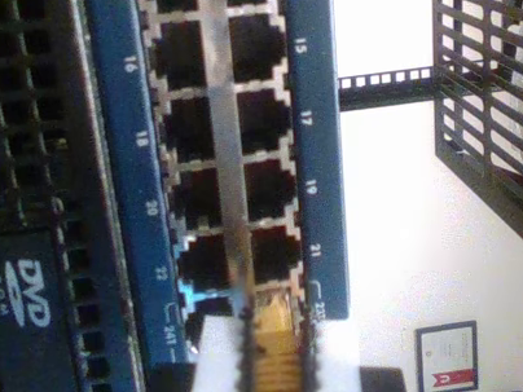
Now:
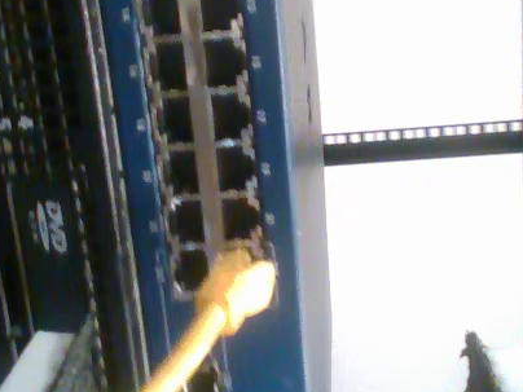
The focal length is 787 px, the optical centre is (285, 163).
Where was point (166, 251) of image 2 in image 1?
[177, 304]
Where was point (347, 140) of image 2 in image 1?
hidden
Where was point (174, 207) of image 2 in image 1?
[187, 246]
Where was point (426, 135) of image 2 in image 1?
hidden
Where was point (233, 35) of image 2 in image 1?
[269, 10]
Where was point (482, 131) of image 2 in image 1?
[366, 83]
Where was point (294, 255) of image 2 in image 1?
[346, 292]
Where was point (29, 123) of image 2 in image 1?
out of view
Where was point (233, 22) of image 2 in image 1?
out of view
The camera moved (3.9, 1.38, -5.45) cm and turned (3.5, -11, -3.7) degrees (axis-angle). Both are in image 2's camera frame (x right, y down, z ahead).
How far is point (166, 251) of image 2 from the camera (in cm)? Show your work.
Match in image 1: (177, 304)
Lens distortion: small
Corrected for the turn = (177, 304) rotated by (-3.5, 11, 3.7) degrees = (318, 350)
Parallax in x = 318 − 166 = 152 px
Pixels from centre = 318 − 285 = 33 px
Depth = (focal length × move right − pixels from centre × move ahead) ÷ parallax = (787 × 3.9 − 33 × (-5.45)) ÷ 152 = (3069.3 − (-179.85)) ÷ 152 = 3249.15 ÷ 152 = 21.4 cm
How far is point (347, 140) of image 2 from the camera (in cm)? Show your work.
Match in image 1: hidden, so can't triangulate
Depth ≈ 98.1 cm
